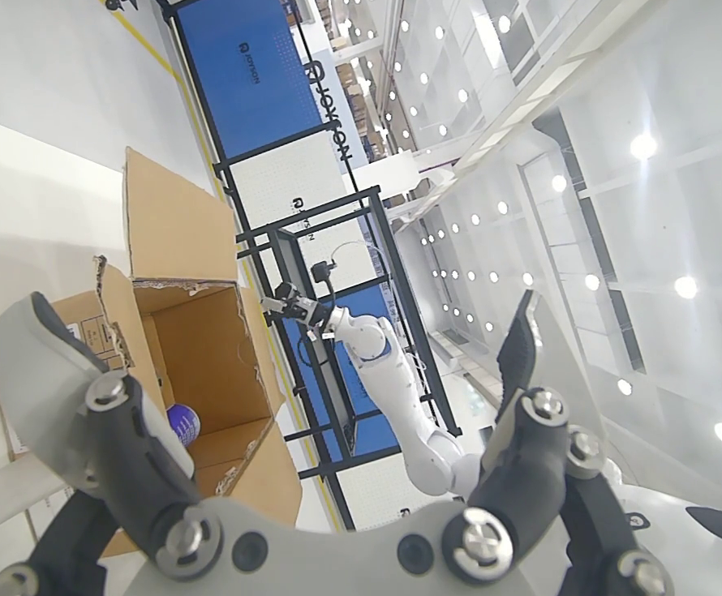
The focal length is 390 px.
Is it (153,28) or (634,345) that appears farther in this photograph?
(634,345)

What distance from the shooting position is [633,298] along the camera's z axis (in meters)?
4.858

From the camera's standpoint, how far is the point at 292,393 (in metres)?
3.465

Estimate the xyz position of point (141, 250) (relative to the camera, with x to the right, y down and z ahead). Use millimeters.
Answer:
(-199, -43, 337)

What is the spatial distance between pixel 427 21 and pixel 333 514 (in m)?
6.224

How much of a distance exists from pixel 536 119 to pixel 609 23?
55.72 inches

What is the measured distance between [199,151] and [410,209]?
3936mm

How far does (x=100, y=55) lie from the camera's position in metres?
1.918

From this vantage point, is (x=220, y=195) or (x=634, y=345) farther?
(x=634, y=345)

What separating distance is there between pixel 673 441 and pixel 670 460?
9.16 inches

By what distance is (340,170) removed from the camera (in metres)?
3.303

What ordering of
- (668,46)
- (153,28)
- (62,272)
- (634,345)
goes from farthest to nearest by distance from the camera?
1. (634,345)
2. (668,46)
3. (153,28)
4. (62,272)

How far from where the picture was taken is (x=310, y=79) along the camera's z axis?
10.680 feet

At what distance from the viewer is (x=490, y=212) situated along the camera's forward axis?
629.7 cm

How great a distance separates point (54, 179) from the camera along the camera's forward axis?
0.478 metres

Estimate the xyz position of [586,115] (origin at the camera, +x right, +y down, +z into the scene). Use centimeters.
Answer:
(281.9, -226.9, 480.1)

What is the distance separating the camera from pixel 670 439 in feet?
15.774
